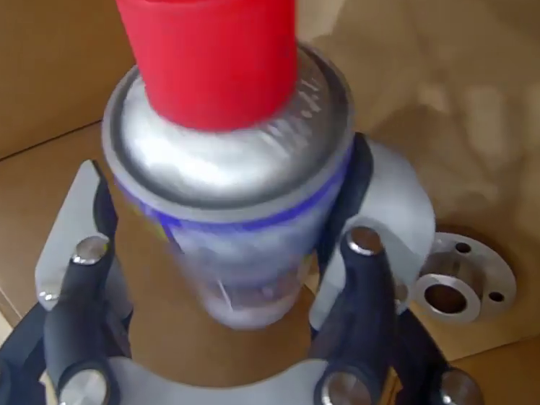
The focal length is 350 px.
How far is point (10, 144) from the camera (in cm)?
21.9
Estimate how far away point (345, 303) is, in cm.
7.2
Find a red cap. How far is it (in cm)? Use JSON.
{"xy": [206, 15], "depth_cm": 5.5}
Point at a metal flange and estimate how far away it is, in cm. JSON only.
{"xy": [460, 289], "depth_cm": 15.7}
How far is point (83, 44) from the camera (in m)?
0.205
